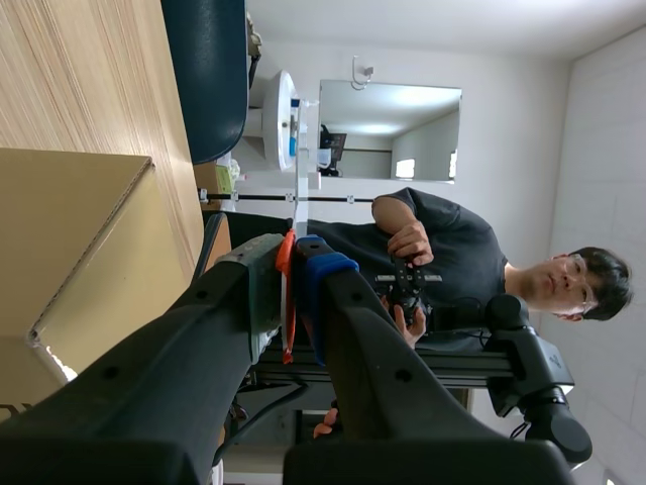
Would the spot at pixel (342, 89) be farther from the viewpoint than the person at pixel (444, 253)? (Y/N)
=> Y
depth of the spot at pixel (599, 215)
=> about 2.29m
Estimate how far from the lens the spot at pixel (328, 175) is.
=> about 2.80m
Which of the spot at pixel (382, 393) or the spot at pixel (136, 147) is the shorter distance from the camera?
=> the spot at pixel (382, 393)
